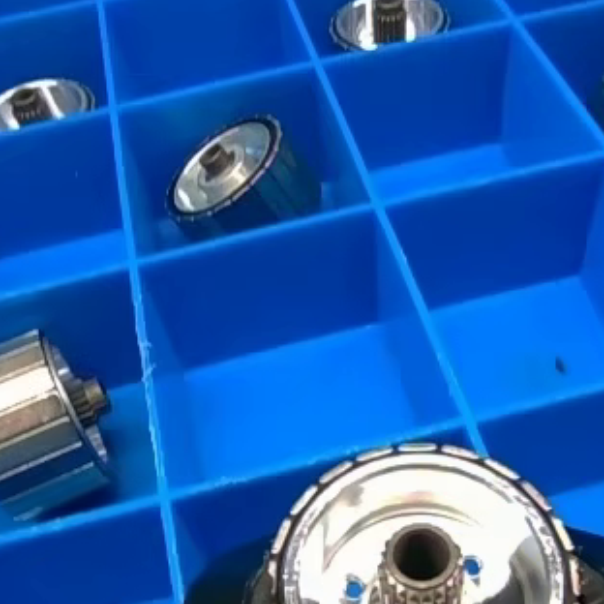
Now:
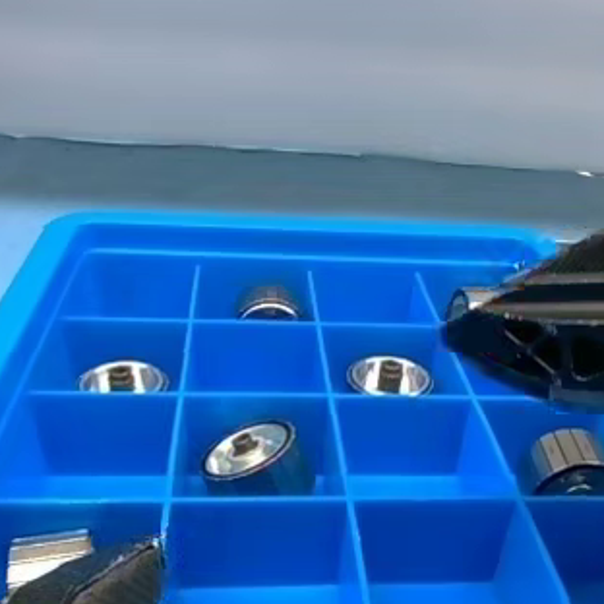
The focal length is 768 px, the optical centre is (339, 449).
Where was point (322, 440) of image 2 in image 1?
[319, 130]
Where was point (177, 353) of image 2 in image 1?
[94, 52]
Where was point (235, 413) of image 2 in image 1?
[194, 119]
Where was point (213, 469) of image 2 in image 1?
[186, 205]
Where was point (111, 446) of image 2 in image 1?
[45, 205]
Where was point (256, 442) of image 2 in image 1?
[232, 154]
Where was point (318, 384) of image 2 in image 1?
[296, 51]
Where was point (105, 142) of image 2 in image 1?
out of view
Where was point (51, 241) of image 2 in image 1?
out of view
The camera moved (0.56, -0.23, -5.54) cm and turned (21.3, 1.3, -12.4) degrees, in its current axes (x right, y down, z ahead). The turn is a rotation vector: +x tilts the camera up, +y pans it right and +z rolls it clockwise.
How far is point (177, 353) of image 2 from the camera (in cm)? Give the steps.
Same point in image 1: (94, 52)
Lens distortion: too large to triangulate
Depth ~ 28.7 cm
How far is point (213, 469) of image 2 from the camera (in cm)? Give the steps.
Same point in image 1: (186, 205)
Lens distortion: small
Without the rotation = (186, 205) rotated by (-21.3, -1.3, 12.4) degrees = (199, 468)
Parallax in x = 199 - 213 = -14 px
Pixels from centre = 199 - 339 = -140 px
Depth = (focal length * move right - pixels from centre * move ahead) / parallax = (768 * 0.56 - (-140) * (-5.54)) / (-14) = (430.08 - 775.6) / (-14) = -345.52 / (-14) = 24.7 cm
